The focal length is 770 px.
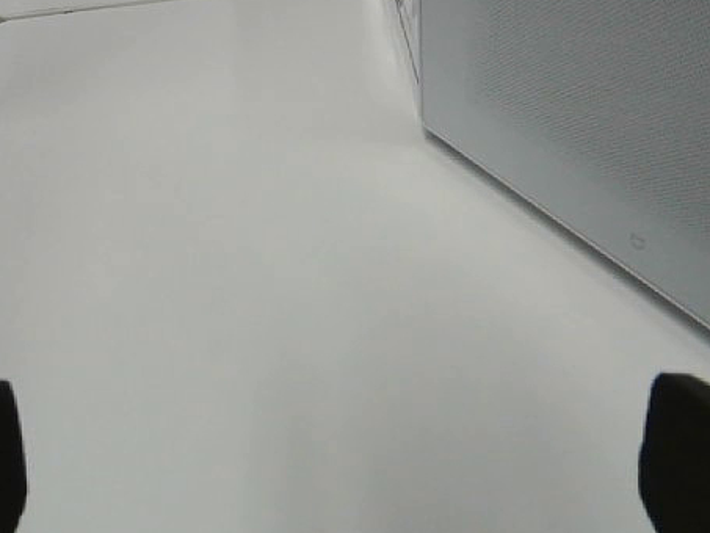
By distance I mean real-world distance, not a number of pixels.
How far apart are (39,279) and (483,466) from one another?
29.1 cm

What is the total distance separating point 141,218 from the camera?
50.9 centimetres

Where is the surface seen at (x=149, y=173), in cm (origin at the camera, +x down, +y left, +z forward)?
(-6.6, 14.4, 53.8)

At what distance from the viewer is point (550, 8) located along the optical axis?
37.5 centimetres

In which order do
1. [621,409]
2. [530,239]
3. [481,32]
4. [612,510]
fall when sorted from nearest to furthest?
[612,510]
[621,409]
[481,32]
[530,239]

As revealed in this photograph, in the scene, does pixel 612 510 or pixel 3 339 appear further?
pixel 3 339

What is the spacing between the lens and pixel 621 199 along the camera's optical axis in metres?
0.409

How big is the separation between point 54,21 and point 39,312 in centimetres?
33.4

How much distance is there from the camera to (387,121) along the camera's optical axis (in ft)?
1.811

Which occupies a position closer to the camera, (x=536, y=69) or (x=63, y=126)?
(x=536, y=69)

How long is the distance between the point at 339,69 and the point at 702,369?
13.30 inches

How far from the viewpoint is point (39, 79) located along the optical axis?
62.1cm

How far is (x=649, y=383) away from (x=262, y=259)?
0.750 ft

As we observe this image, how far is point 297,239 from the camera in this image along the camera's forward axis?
0.486 metres

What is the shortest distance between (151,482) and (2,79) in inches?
15.75

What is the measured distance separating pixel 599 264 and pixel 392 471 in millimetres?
175

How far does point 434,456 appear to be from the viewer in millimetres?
385

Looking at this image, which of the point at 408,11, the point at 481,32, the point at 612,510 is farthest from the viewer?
the point at 408,11

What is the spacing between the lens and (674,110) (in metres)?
0.347

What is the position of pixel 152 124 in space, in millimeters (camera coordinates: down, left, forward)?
(-106, 151, 572)

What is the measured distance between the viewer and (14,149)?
0.567m

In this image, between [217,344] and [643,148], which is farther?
[217,344]

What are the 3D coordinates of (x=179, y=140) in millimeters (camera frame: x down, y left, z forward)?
(-92, 128, 557)
